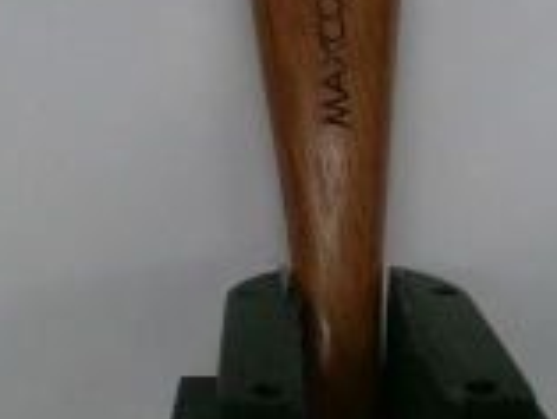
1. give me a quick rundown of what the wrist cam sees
A polished wooden handle runs down from the top edge and sits between two dark gripper jaws at the bottom. It has dark lettering near the top that starts with MAXC and gets cut off by the frame. Nothing else is around it, just a plain backdrop.
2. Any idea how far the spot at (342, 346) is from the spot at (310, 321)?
Around 0.5 cm
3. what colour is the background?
Pale grey, close to white
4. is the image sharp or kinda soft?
Soft, a bit blurry
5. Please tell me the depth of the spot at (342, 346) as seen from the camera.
Around 9.0 cm
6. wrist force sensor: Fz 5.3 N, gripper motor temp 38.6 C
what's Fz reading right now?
5.3 N
